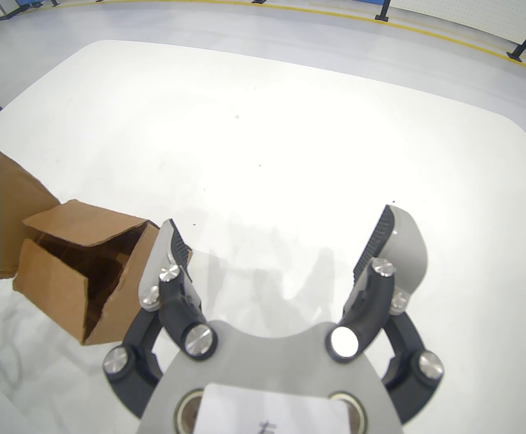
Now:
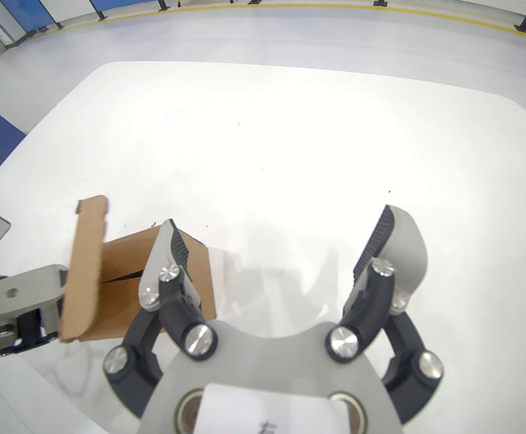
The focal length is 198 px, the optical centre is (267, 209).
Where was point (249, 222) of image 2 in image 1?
[240, 219]
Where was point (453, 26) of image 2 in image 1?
[448, 47]
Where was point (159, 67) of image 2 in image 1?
[156, 49]
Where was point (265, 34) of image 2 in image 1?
[266, 34]
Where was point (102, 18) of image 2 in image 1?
[99, 0]
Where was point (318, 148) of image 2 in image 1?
[317, 149]
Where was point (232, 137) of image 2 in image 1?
[228, 128]
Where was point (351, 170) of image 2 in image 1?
[349, 173]
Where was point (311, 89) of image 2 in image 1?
[313, 88]
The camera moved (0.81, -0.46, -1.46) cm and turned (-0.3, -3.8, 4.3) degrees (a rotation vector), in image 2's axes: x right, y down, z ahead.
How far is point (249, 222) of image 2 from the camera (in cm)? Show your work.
Match in image 1: (240, 219)
Lens distortion: small
Corrected for the turn = (240, 219) rotated by (0.3, 3.8, -4.3) degrees = (254, 219)
Shift in x = 254 - 249 = 5 px, too small to triangulate
Depth by eye ≈ 25.1 cm
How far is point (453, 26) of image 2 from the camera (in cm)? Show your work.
Match in image 1: (448, 47)
Lens distortion: too large to triangulate
Depth by eye ≈ 169.6 cm
